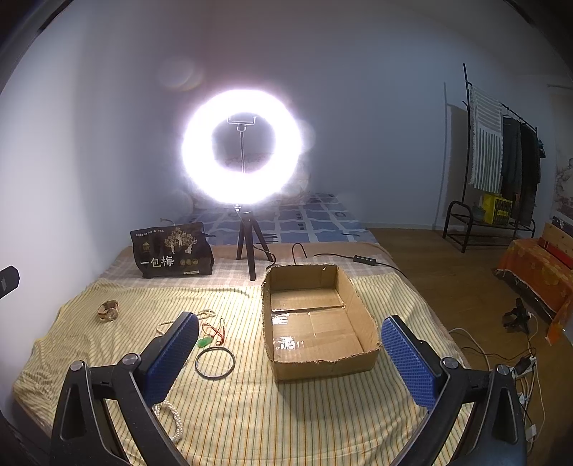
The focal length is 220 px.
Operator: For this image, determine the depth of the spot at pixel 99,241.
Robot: 55.0 centimetres
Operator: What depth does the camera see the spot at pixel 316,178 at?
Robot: 174.9 centimetres
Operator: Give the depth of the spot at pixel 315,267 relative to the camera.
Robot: 50.7 centimetres
